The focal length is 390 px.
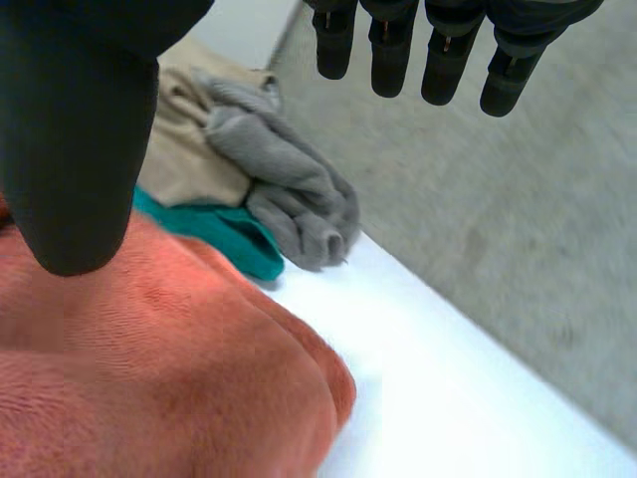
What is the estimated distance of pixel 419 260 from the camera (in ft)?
2.242

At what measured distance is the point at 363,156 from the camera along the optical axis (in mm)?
754

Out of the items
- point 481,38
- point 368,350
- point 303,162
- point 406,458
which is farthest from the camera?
point 481,38

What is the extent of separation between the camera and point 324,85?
31.93 inches

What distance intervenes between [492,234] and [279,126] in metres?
0.375

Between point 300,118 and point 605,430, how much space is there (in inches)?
29.25

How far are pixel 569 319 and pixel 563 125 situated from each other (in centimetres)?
27.7

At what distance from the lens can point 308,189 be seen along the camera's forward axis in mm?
460

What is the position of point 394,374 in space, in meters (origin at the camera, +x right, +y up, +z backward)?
(0.072, -0.127, -0.356)

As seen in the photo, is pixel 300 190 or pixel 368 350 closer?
pixel 368 350

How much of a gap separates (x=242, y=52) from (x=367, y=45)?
27.8cm

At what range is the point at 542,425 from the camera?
0.433m

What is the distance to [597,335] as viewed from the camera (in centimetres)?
53.2

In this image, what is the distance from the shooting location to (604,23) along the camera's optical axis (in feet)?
1.761

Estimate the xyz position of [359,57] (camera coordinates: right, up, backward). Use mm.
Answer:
(87, 349, -764)

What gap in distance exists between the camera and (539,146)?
57.9cm

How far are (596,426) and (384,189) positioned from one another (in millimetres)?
471

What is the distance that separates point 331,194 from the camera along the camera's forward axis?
475mm

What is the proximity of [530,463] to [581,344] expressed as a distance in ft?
0.877

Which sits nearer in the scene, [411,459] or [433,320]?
[411,459]

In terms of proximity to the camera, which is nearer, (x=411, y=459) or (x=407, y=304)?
(x=411, y=459)

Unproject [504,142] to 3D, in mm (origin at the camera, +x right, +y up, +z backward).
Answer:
(295, 145, -608)

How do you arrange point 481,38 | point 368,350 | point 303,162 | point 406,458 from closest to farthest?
1. point 406,458
2. point 368,350
3. point 303,162
4. point 481,38
